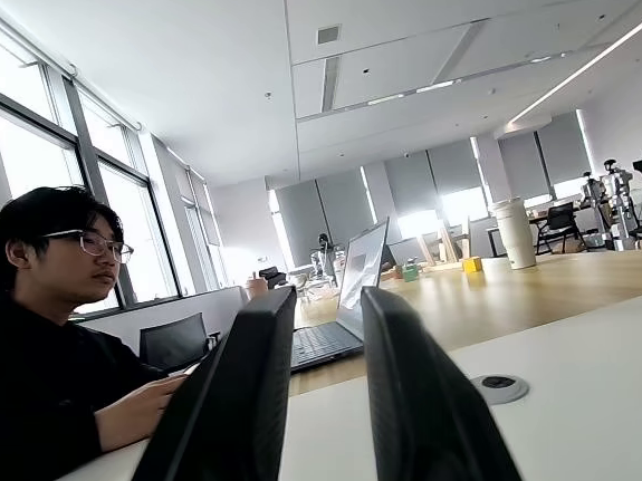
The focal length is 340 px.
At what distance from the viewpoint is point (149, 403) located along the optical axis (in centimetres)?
44.8

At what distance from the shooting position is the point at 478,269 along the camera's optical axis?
1.123 metres

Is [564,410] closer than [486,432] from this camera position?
No

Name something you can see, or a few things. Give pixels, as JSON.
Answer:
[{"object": "opened laptop", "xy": [343, 310]}]

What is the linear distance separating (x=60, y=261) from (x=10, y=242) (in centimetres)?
9.2

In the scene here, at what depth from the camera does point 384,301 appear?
3.14 inches

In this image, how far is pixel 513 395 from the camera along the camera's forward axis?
27.8cm

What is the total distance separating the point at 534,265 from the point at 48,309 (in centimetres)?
116.0

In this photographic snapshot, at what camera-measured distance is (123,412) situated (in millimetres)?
431

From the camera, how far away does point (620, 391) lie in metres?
0.251

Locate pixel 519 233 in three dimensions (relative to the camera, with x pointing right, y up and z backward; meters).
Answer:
(0.563, 0.018, -0.972)

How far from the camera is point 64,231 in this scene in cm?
63.5

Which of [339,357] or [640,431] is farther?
[339,357]

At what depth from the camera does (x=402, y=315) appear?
0.073 metres

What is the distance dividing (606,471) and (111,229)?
2.664 feet

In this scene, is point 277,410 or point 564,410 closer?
point 277,410

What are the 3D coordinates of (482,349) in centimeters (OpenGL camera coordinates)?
(18.9, -12.8, -39.1)

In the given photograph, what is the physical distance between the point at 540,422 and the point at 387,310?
0.245 meters
